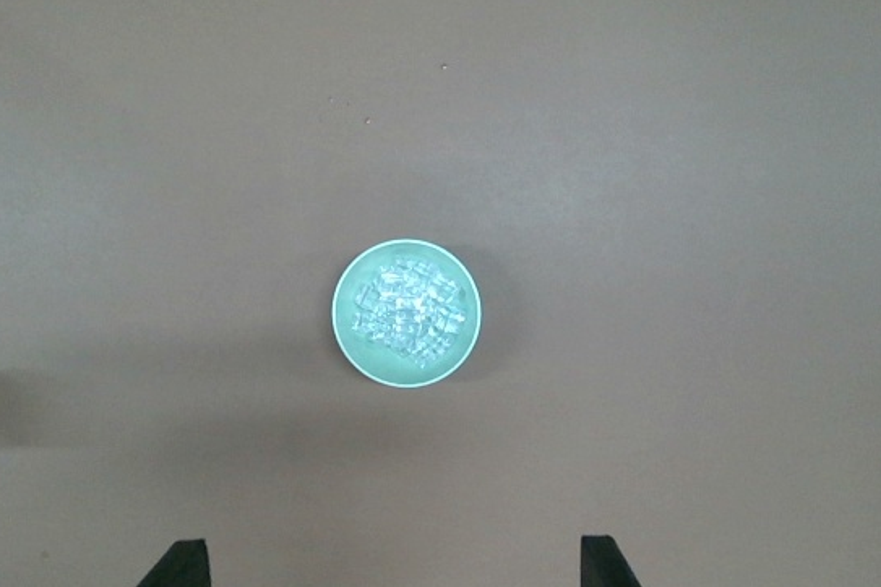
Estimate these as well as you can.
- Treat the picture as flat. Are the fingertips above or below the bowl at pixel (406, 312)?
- below
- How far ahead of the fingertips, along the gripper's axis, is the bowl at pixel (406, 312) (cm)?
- 43.8 centimetres
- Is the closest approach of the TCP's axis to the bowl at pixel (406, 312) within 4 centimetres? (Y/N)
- Y
